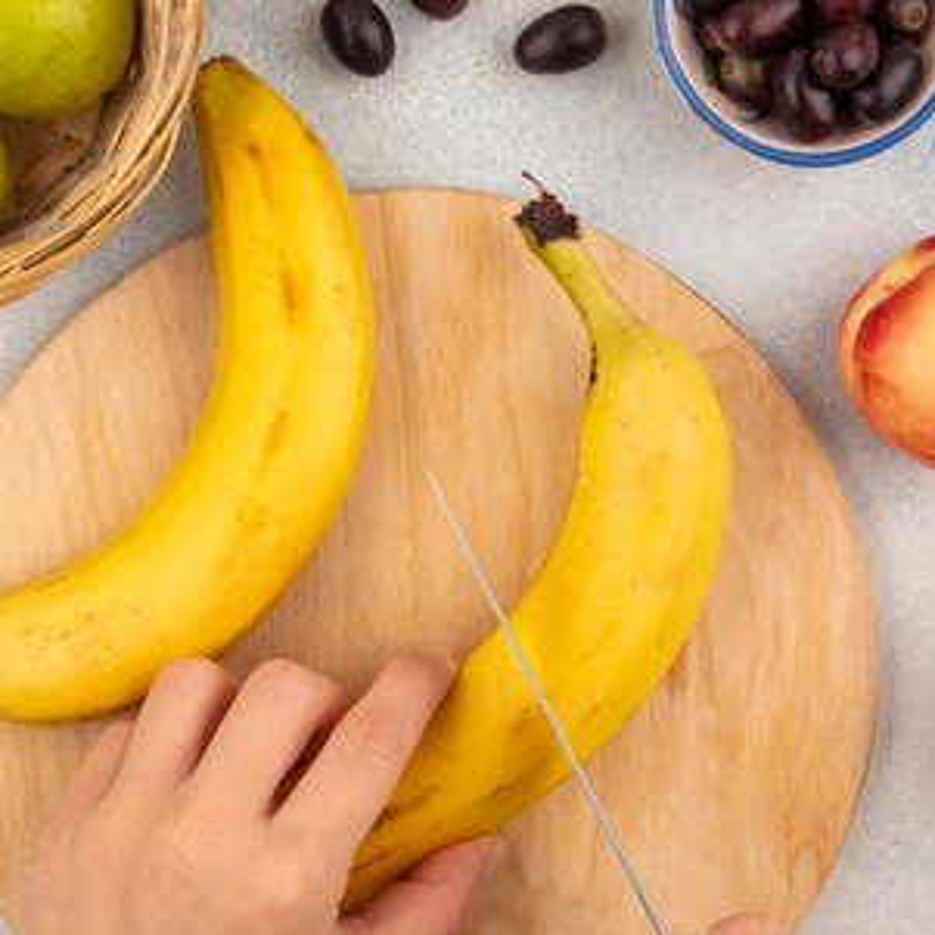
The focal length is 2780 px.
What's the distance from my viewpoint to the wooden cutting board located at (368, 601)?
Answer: 77.7 cm, roughly.
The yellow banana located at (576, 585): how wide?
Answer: Looks like 4.1 cm.
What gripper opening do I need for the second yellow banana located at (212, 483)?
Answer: It measures about 4.2 cm.
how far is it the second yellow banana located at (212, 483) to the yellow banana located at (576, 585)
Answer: I get 10.1 cm.
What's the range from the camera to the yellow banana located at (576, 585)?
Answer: Roughly 73.4 cm from the viewpoint.
